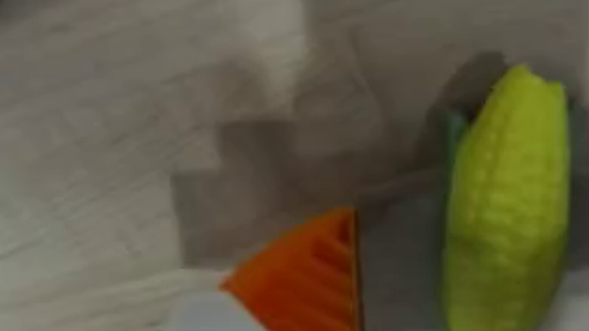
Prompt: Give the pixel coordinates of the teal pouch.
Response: This photo doesn't show any teal pouch.

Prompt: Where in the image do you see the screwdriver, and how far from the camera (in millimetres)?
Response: I can't tell, because I don't see any screwdriver.

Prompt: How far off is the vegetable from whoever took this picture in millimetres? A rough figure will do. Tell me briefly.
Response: That's 175 mm.

